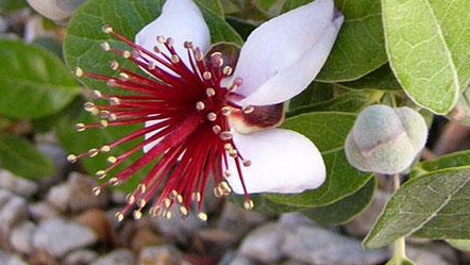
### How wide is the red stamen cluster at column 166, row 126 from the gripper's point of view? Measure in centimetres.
3 centimetres.

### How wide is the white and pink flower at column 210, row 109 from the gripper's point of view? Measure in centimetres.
4 centimetres.

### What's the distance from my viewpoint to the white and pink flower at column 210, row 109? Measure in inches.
9 inches.

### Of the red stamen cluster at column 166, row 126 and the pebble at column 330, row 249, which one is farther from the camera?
The pebble.

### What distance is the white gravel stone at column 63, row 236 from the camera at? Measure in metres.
0.36 metres.

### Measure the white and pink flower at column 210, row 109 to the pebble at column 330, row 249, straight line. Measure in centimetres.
13 centimetres.

